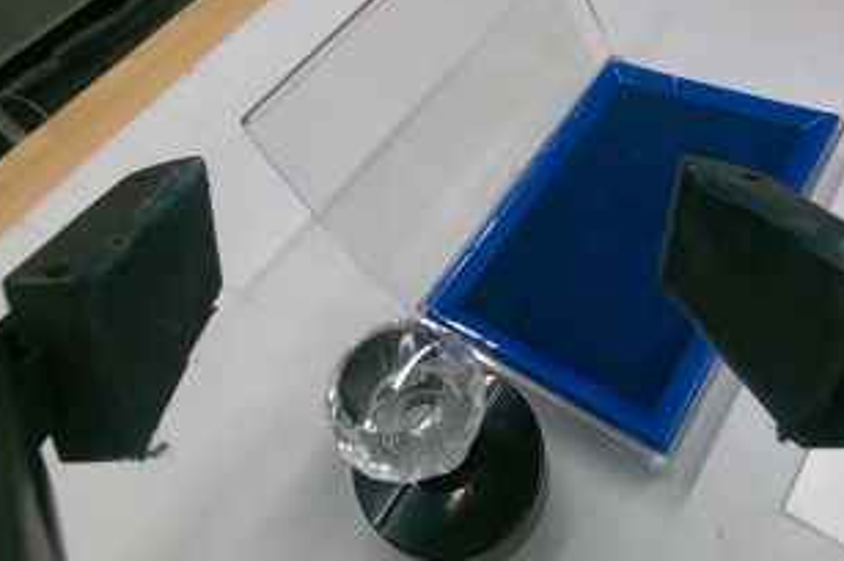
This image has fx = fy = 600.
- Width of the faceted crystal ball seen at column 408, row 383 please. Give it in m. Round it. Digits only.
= 0.03
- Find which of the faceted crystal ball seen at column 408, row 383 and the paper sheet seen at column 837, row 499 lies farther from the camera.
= paper sheet
